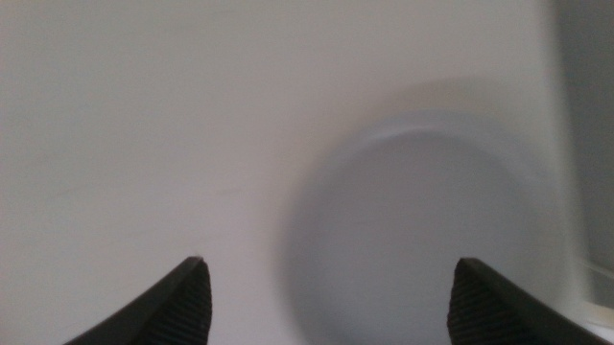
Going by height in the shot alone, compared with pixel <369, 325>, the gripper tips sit higher.
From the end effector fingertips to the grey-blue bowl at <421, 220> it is 0.194 metres.
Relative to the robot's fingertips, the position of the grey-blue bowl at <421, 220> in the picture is higher.
